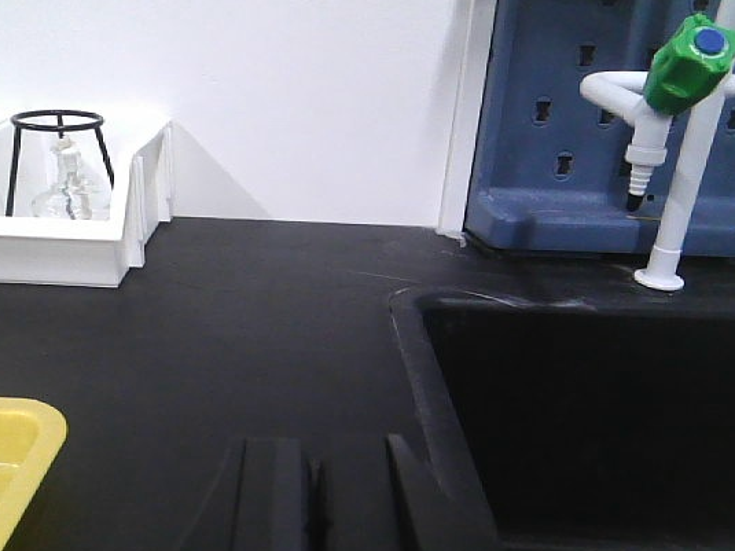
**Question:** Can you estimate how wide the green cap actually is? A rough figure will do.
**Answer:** 39 mm

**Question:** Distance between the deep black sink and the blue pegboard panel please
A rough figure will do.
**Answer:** 321 mm

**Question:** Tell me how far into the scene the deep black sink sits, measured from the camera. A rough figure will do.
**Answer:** 656 mm

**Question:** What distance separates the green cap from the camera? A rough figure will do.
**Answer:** 410 mm

